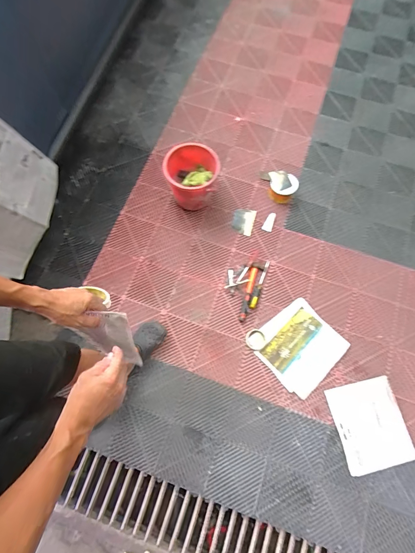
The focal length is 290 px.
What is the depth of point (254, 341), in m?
1.25
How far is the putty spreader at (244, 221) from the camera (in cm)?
147.4
